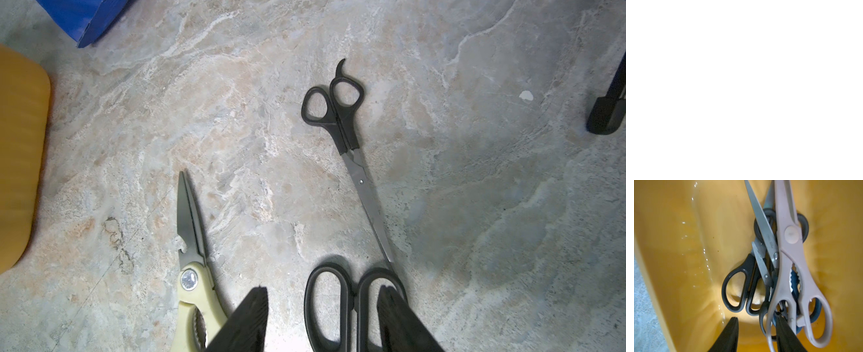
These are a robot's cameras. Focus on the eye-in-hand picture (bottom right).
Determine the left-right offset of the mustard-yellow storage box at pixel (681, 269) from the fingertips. 8.0 centimeters to the left or so.
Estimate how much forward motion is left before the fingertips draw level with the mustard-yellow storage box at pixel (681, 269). 2.8 centimeters along the approach axis.
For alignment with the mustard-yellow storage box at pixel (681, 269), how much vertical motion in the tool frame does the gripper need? Looks like 4.1 centimeters up.
